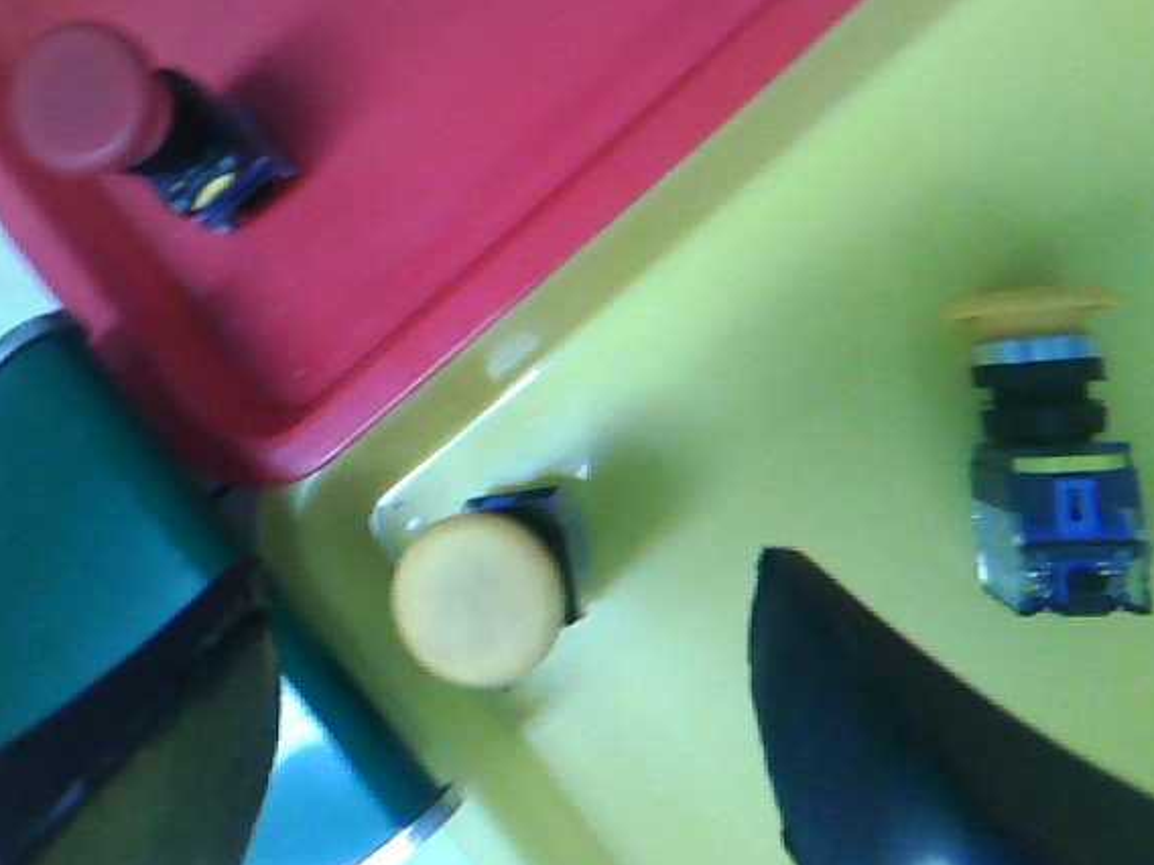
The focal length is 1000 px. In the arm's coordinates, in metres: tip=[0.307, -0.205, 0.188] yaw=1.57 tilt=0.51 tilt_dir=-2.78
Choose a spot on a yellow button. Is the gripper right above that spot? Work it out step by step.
Yellow button: at (478, 595)
Spot straight below the gripper: (650, 541)
Offset right in the image ≈ -0.031 m
Offset up in the image ≈ -0.007 m
Image right, in the arm's axes = (cos(yaw), sin(yaw)) = (cos(1.57), sin(1.57)) = (0.001, 1.000)
Image up, in the arm's axes = (-sin(yaw), cos(yaw)) = (-1.000, 0.001)
Move = offset right · image right + offset up · image up = -0.031 · (0.001, 1.000) + (-0.007) · (-1.000, 0.001) = (0.007, -0.031) m
New position = tip + move = (0.307, -0.205) + (0.007, -0.031) = (0.314, -0.236) m
Length of the move = √(0.007² + (-0.031)²) = 0.032 m
Lined up (within 0.02 m)? 0.032 ≥ 0.02, so no
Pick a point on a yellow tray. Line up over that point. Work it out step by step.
Yellow tray: at (744, 364)
Spot straight below the gripper: (650, 541)
Offset right in the image ≈ 0.028 m
Offset up in the image ≈ 0.049 m
Image right, in the arm's axes = (cos(yaw), sin(yaw)) = (cos(1.57), sin(1.57)) = (0.001, 1.000)
Image up, in the arm's axes = (-sin(yaw), cos(yaw)) = (-1.000, 0.001)
Move = offset right · image right + offset up · image up = 0.028 · (0.001, 1.000) + 0.049 · (-1.000, 0.001) = (-0.049, 0.028) m
New position = tip + move = (0.307, -0.205) + (-0.049, 0.028) = (0.258, -0.177) m
Length of the move = √((-0.049)² + 0.028²) = 0.056 m
Lined up before moving (within 0.02 m)? 0.056 ≥ 0.02, so no
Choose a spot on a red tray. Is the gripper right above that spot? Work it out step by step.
Red tray: at (478, 70)
Spot straight below the gripper: (650, 541)
Offset right in the image ≈ -0.045 m
Offset up in the image ≈ 0.139 m
Image right, in the arm's axes = (cos(yaw), sin(yaw)) = (cos(1.57), sin(1.57)) = (0.001, 1.000)
Image up, in the arm's axes = (-sin(yaw), cos(yaw)) = (-1.000, 0.001)
Move = offset right · image right + offset up · image up = -0.045 · (0.001, 1.000) + 0.139 · (-1.000, 0.001) = (-0.139, -0.045) m
New position = tip + move = (0.307, -0.205) + (-0.139, -0.045) = (0.168, -0.250) m
Length of the move = √((-0.139)² + (-0.045)²) = 0.146 m
Lined up (within 0.02 m)? 0.146 ≥ 0.02, so no
